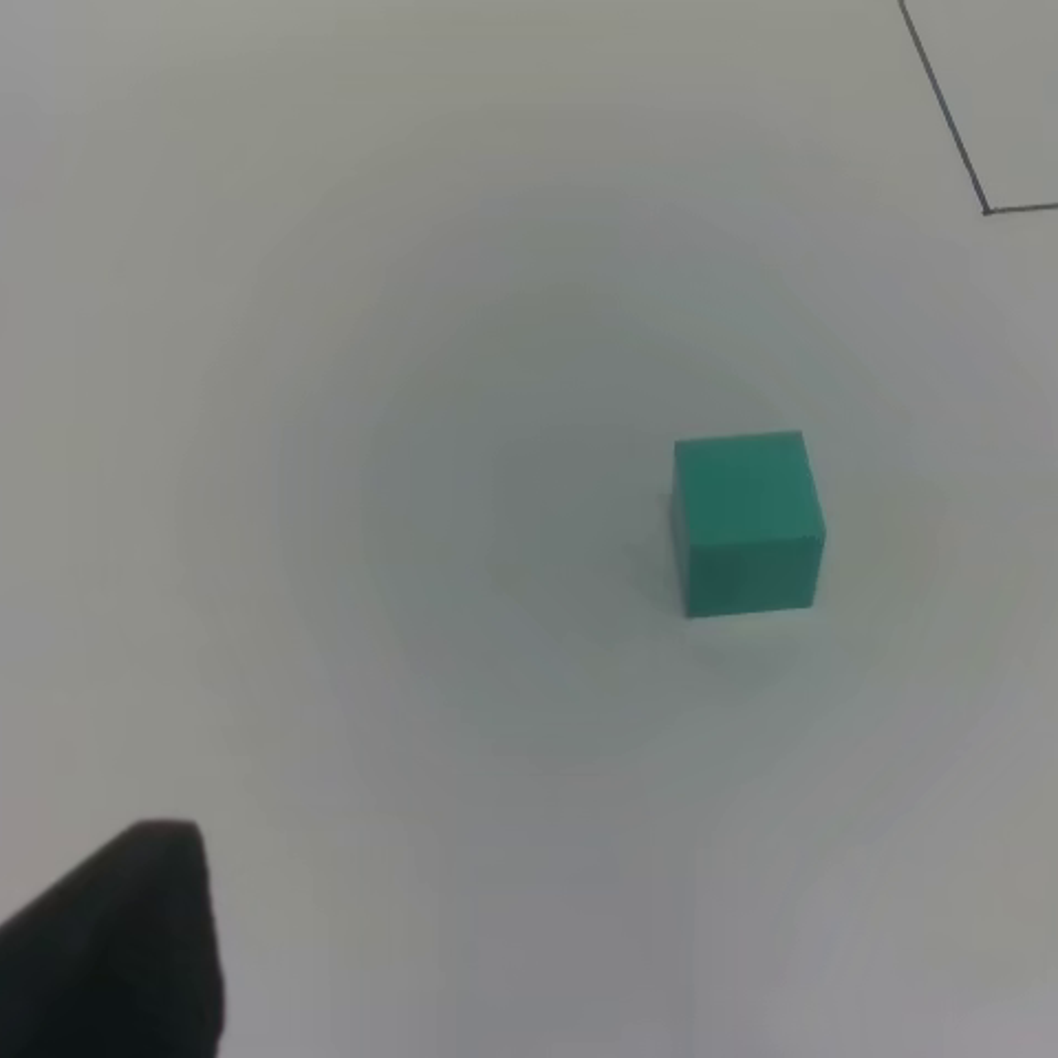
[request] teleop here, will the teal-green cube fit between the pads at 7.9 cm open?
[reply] Yes.
